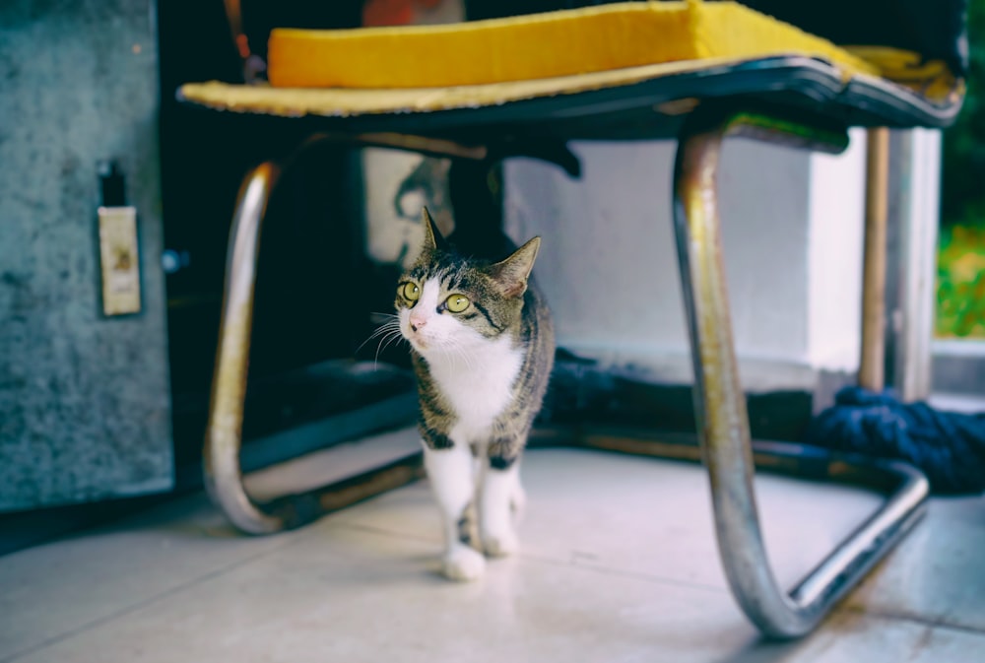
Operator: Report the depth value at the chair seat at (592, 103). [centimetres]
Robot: 93.6 centimetres
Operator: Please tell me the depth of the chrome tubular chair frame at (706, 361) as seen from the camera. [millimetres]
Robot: 972 millimetres
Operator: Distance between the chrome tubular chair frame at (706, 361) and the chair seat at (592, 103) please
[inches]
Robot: 7.9 inches
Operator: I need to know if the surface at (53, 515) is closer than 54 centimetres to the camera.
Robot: No
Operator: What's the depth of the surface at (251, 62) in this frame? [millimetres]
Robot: 1310 millimetres
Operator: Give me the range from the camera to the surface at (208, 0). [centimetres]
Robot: 137.2 centimetres
